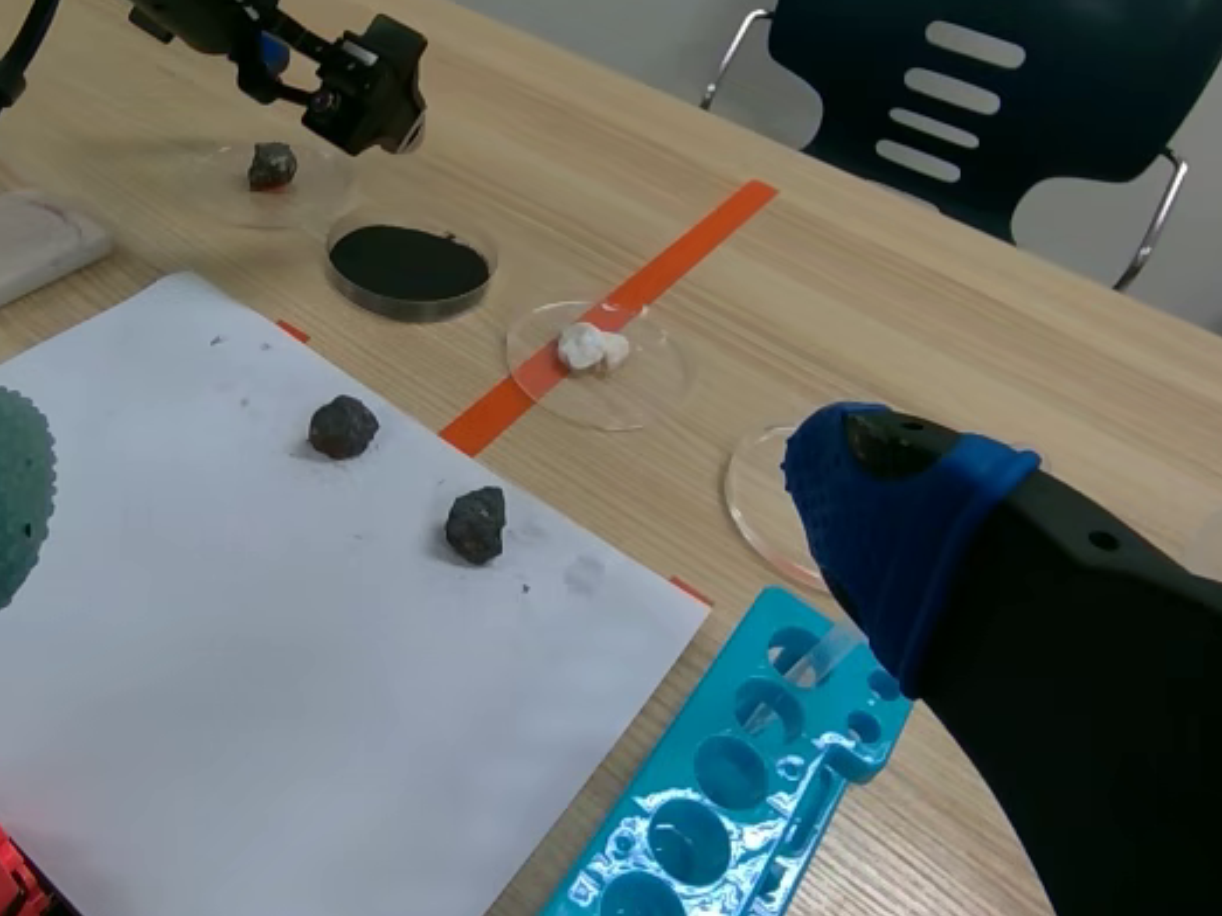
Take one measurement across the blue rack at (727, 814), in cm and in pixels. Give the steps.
Actual size ~ 4.9 cm
Opposite edges: (636, 773), (797, 885)
Apparent size = sqrt((797 - 636)**2 + (885 - 773)**2) = 196 px
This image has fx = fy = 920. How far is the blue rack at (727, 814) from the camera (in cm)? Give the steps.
Depth = focal length * actual size / apparent size = 920 * 4.9 / 196 = 23.0 cm
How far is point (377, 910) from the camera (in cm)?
25.8
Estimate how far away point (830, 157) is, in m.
1.152
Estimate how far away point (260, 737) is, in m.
0.290
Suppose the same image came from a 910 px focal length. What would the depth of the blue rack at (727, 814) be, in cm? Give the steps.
Depth = focal length * actual size / apparent size = 910 * 4.9 / 196 = 22.8 cm
